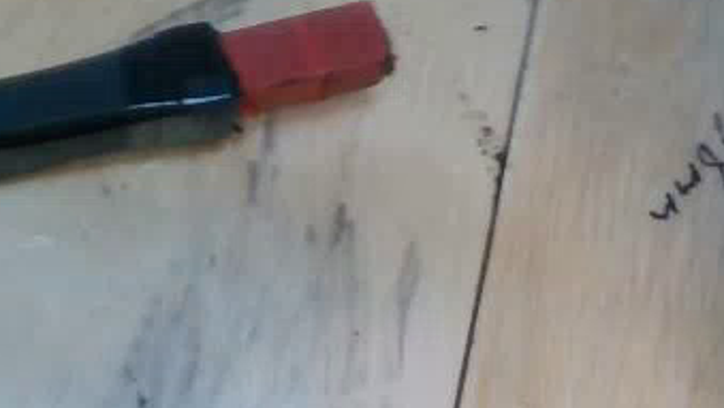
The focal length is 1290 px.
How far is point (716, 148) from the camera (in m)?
0.409
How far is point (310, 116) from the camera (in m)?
0.378
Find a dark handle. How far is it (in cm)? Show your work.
Pixel: (165, 90)
Opposite edges: (87, 58), (112, 150)
Apparent size = sqrt((112 - 87)**2 + (150 - 58)**2) = 95 px
Real size ~ 2.5 cm
Depth = focal length * real size / apparent size = 1290 * 2.5 / 95 = 33.9 cm
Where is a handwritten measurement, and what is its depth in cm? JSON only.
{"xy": [705, 163], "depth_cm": 40.5}
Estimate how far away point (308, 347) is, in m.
0.345
